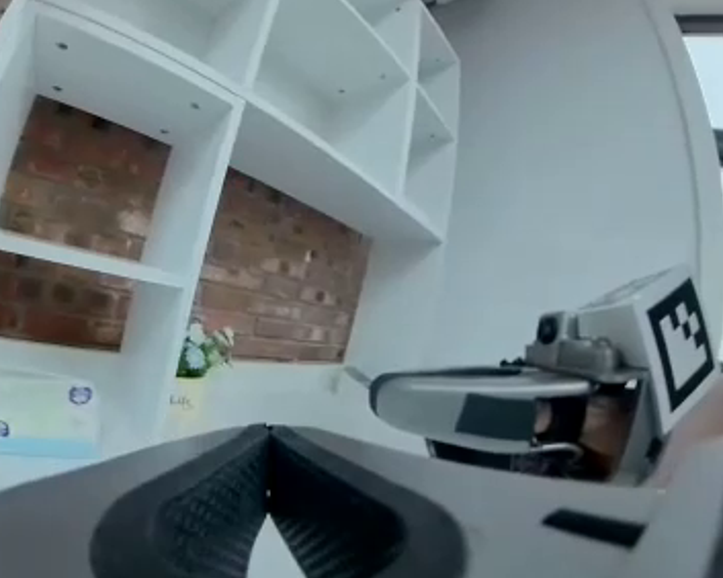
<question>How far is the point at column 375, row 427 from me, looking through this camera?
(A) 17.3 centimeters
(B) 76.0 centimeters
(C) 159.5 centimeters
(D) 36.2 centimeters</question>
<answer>(B) 76.0 centimeters</answer>
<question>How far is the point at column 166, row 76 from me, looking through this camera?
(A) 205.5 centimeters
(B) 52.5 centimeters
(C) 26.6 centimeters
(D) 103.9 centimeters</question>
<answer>(C) 26.6 centimeters</answer>
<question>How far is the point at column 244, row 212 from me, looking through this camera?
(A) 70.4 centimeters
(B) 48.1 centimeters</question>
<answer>(A) 70.4 centimeters</answer>
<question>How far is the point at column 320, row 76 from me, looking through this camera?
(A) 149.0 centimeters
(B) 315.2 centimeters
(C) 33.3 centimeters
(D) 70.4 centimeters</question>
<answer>(D) 70.4 centimeters</answer>
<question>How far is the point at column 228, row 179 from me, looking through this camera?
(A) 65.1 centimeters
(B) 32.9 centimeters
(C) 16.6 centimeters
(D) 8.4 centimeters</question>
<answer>(A) 65.1 centimeters</answer>
